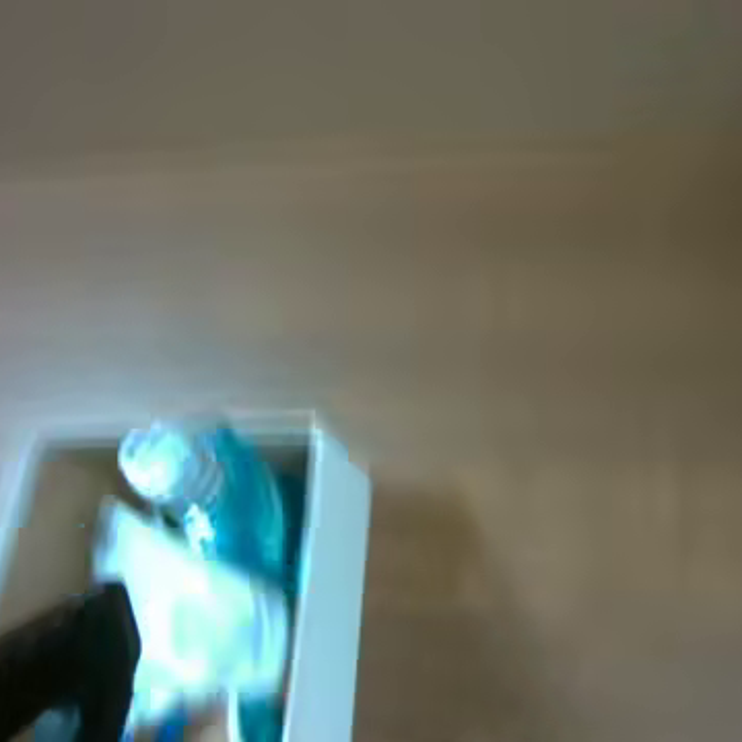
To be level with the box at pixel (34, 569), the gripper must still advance 9.2 in.
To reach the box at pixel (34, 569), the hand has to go left.
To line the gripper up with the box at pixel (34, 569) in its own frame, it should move 10.3 in to the left and 7.9 in down.
